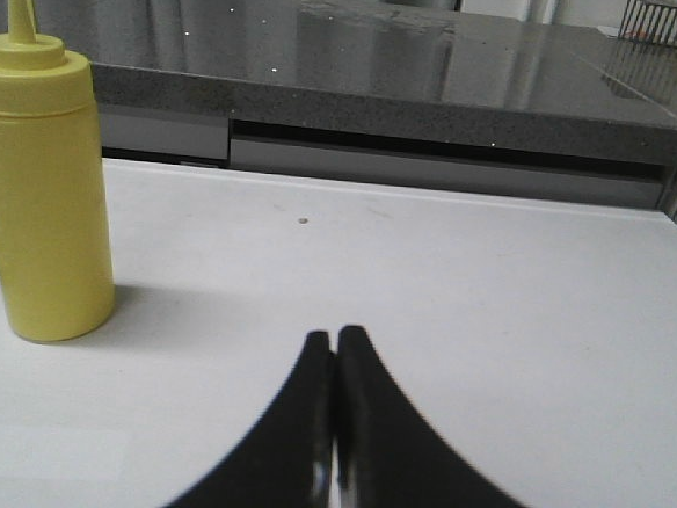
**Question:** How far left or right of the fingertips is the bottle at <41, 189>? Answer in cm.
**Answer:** 15.3 cm left.

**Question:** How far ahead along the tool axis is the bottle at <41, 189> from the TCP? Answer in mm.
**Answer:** 178 mm.

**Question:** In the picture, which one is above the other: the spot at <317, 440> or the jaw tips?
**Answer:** The jaw tips.

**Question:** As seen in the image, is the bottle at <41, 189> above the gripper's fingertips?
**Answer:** Yes.

